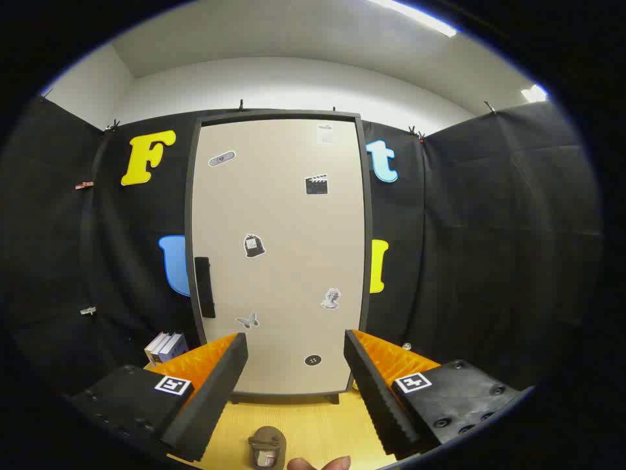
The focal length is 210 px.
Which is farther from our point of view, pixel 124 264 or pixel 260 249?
pixel 124 264

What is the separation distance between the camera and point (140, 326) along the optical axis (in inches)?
27.03

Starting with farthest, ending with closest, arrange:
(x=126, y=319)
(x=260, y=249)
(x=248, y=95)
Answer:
(x=248, y=95)
(x=126, y=319)
(x=260, y=249)

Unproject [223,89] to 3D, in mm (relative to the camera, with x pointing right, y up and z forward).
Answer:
(-469, 940, 841)

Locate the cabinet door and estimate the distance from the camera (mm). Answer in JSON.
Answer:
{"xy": [278, 254], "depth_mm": 395}

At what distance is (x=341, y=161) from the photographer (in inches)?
15.98

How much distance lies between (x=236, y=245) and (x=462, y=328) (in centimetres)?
105.5

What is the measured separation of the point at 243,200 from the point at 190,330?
0.799 m

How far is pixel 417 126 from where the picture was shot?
108.5 centimetres

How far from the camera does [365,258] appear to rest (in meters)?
0.413

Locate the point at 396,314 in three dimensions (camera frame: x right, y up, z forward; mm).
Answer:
(471, -492, 1042)

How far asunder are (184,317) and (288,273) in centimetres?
71.5

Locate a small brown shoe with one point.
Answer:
(267, 448)

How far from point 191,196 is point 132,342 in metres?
1.028

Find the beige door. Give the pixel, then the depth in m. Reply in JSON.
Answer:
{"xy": [281, 215], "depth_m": 0.395}

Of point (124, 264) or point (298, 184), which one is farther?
point (124, 264)

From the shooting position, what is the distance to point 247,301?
38.7 centimetres

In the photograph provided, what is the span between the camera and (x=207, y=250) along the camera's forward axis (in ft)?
1.236

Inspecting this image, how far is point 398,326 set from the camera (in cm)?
104.5

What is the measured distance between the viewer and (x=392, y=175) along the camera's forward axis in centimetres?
102.2

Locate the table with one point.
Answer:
(307,424)
